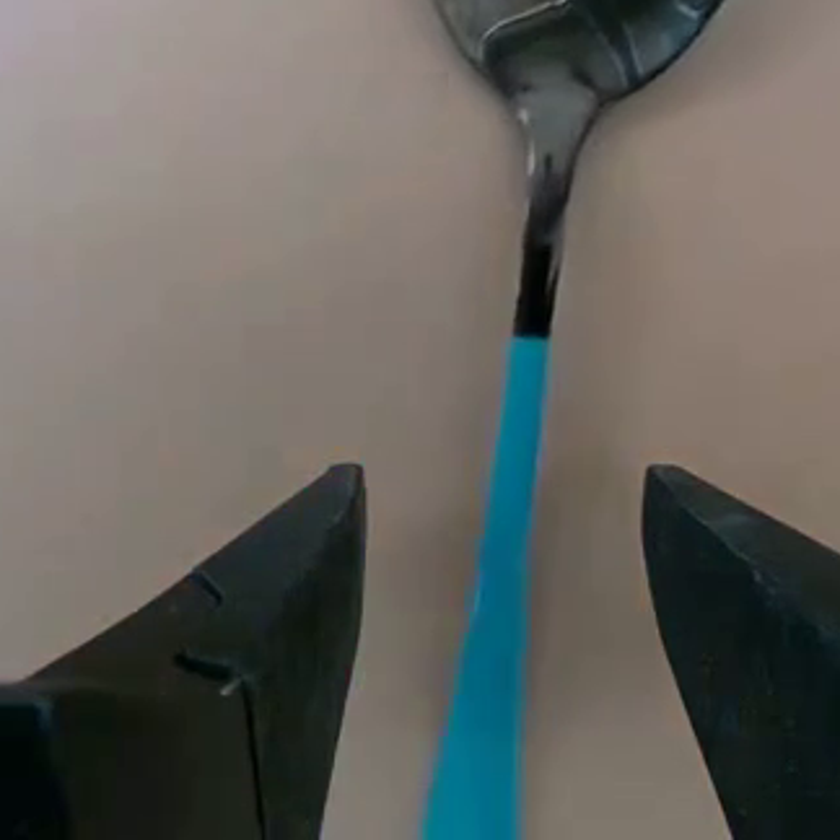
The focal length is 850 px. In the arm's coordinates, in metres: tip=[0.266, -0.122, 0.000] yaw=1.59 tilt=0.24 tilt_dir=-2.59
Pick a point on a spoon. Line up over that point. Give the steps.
Spoon: at (525, 296)
Spot straight below the gripper: (528, 483)
Gap right in the picture ≈ 0.000 m
Gap up in the picture ≈ 0.028 m
Picture right, in the arm's axes = (cos(yaw), sin(yaw)) = (cos(1.59), sin(1.59)) = (-0.019, 1.000)
Picture up, in the arm's axes = (-sin(yaw), cos(yaw)) = (-1.000, -0.019)
Move = gap right * picture right + gap up * picture up = 0.000 * (-0.019, 1.000) + 0.028 * (-1.000, -0.019) = (-0.028, -0.001) m
Target = tip + move = (0.266, -0.122) + (-0.028, -0.001) = (0.238, -0.123) m
Length of the move = sqrt((-0.028)^2 + (-0.001)^2) = 0.028 m
Lined up before the move (within 0.02 m)? 0.028 >= 0.02, so no
